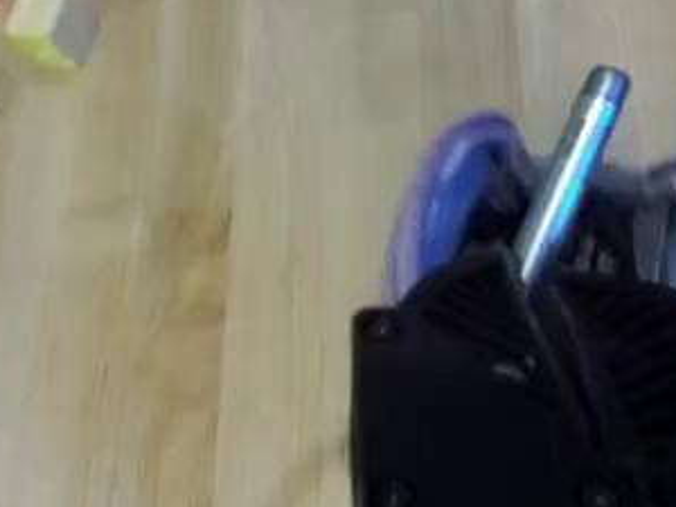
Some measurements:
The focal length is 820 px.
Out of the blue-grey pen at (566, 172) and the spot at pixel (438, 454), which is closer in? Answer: The spot at pixel (438, 454) is the nearer one.
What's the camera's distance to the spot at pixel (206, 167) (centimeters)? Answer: 39.6 centimeters or so.
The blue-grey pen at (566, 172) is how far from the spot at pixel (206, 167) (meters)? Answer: ~0.241 meters
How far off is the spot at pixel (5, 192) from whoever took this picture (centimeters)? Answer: Around 42.3 centimeters.
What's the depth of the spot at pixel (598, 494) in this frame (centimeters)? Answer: The camera is 12.7 centimeters from the spot at pixel (598, 494).
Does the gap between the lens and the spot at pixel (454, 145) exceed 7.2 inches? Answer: Yep.
